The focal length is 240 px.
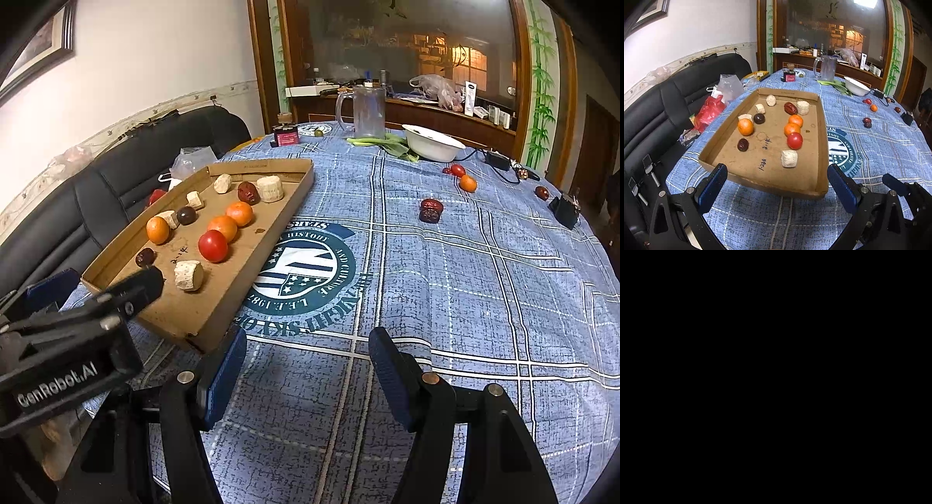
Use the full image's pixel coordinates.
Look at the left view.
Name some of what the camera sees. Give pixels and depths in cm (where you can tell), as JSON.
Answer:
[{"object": "red tomato", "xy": [212, 245], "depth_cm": 22.0}, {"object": "small tomato", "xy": [459, 170], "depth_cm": 35.5}, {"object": "cardboard tray", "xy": [249, 279], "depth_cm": 20.1}, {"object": "small red-labelled jar", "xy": [286, 136], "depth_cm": 49.3}, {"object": "white bowl", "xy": [432, 141], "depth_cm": 37.9}, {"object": "glass mug", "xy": [366, 113]}]

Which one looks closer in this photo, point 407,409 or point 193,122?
point 407,409

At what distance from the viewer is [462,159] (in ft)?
1.459

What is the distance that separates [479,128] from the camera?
67.4cm

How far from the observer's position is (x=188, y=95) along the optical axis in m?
1.055

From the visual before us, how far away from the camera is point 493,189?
32.9cm

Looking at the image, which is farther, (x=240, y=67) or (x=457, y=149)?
(x=240, y=67)

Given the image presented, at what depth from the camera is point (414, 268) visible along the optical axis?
0.211m

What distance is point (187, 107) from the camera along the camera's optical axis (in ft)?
3.547

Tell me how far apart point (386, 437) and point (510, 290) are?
0.635 ft

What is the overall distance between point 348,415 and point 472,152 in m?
0.699

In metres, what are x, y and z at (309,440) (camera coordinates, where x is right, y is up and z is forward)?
(0.002, -0.103, 0.115)

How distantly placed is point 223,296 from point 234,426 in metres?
0.093

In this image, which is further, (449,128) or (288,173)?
(449,128)

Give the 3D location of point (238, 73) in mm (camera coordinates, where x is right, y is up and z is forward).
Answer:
(-486, 1386, 1234)

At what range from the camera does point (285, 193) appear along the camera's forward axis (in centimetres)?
33.6

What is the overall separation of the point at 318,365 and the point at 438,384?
100 millimetres

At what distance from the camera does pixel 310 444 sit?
11.2cm
